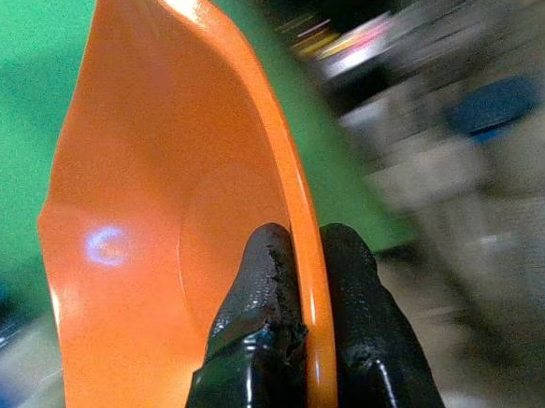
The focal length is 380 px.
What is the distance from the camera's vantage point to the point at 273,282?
0.221ft

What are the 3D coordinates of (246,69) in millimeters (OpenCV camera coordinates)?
(-5, -27, 75)

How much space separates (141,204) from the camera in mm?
190

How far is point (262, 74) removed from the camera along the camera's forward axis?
74 millimetres

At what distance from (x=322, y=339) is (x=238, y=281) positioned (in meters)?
0.02

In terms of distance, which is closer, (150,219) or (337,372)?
(337,372)

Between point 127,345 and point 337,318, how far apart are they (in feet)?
0.54

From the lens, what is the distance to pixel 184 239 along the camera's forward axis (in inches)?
7.24

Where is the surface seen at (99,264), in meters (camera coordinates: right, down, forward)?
(-0.097, 0.034, 0.212)

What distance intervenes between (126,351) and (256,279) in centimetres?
15.9

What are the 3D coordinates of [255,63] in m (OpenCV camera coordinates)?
(-0.003, -0.028, 0.076)

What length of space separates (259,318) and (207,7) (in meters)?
0.07

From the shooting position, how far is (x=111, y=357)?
198 mm

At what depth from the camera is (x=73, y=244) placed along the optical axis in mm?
217

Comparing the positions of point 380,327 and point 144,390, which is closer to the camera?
point 380,327

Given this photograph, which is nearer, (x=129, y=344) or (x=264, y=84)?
(x=264, y=84)

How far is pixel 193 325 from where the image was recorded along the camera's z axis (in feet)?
0.61

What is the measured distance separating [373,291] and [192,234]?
0.12m

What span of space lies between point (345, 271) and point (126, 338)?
16.4cm

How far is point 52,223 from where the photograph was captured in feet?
0.70

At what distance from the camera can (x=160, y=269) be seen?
195 mm
